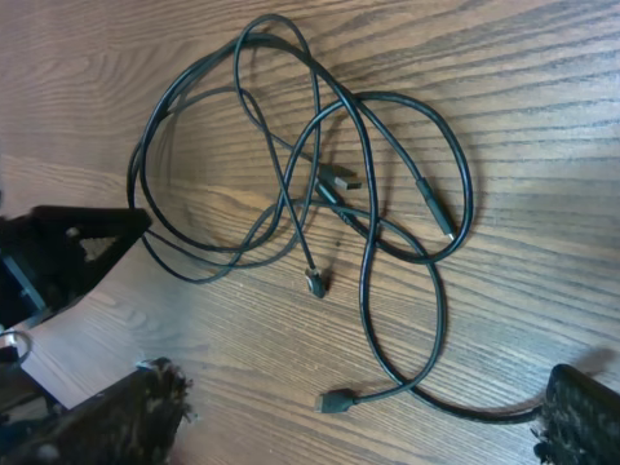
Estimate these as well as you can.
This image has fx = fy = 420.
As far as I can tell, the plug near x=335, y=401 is 318mm from the camera.
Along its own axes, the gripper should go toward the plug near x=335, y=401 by 27mm left and 179mm down.
